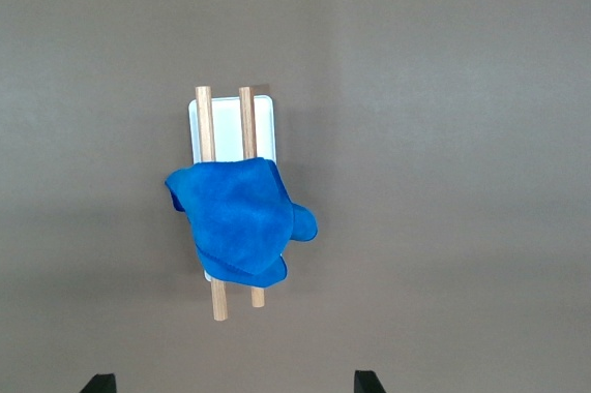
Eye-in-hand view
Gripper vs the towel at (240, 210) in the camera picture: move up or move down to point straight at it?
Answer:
up
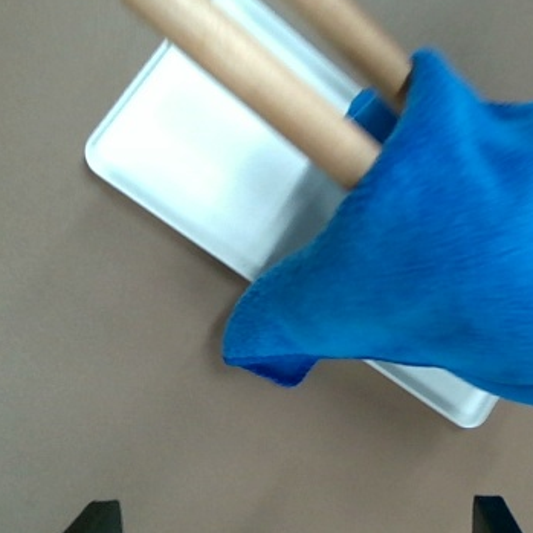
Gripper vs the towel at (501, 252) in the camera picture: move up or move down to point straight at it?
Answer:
up
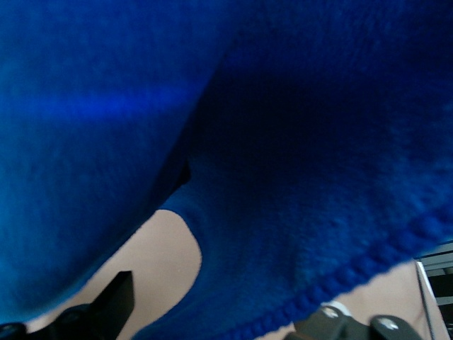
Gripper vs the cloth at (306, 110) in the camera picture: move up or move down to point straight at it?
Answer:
up
